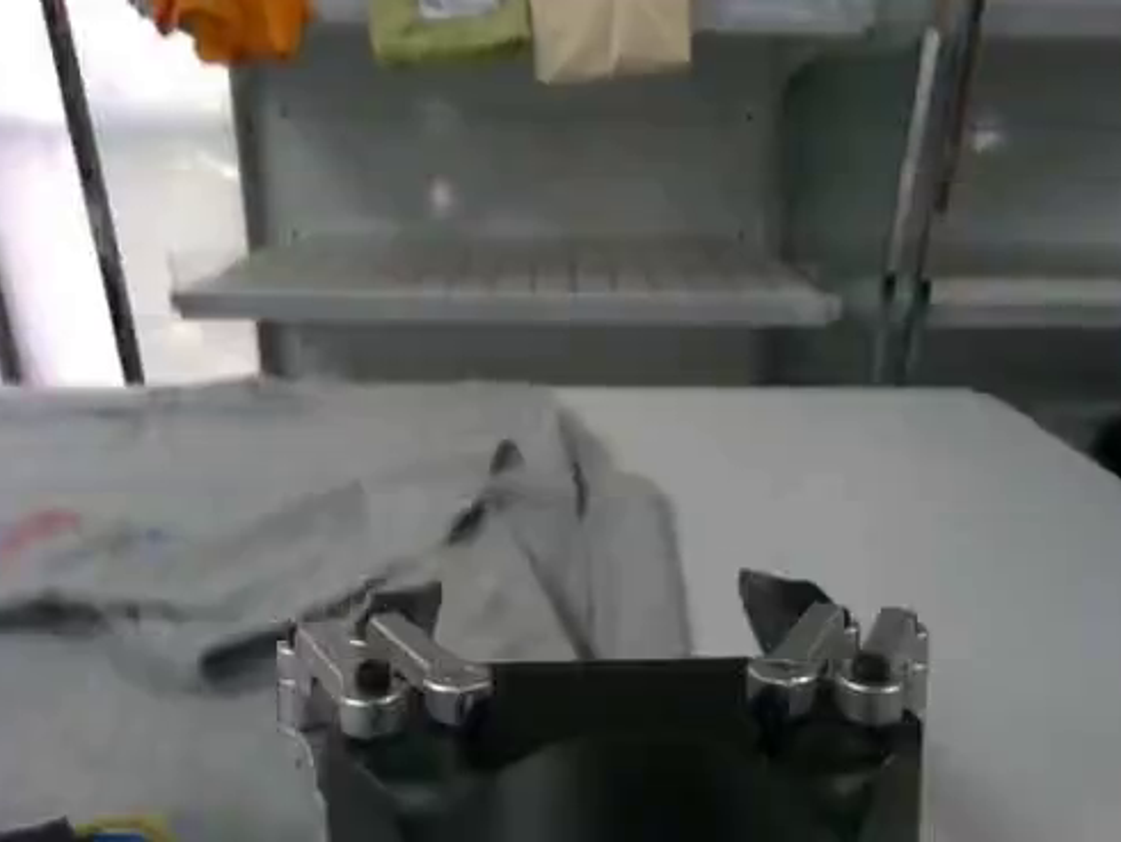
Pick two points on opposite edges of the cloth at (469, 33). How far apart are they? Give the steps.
True size ≈ 18.7 cm
Edges: (371, 33), (529, 33)
Size in the image = 529 - 371 = 158 px
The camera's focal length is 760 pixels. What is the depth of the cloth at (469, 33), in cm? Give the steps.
Depth = focal length × true size / size in the image = 760 × 18.7 / 158 = 89.9 cm
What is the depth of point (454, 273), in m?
1.11
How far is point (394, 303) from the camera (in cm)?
101.2
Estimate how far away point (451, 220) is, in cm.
134.6
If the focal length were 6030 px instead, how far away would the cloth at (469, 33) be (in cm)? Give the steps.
Depth = focal length × true size / size in the image = 6030 × 18.7 / 158 = 713.7 cm
